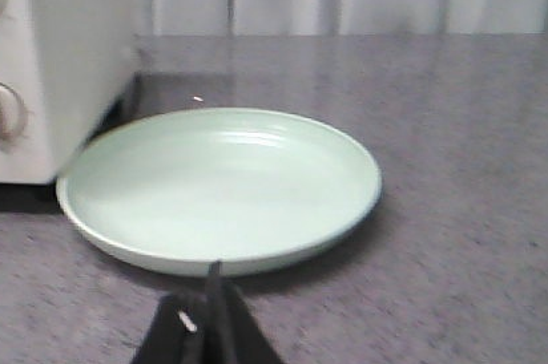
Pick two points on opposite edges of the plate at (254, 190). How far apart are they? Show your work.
Actual span ~ 19.0 cm
Edges: (58, 196), (381, 186)
Span in the image = sqrt((381 - 58)**2 + (196 - 186)**2) = 323 px
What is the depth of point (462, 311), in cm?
32.5
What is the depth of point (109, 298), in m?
0.348
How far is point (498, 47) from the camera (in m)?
0.673
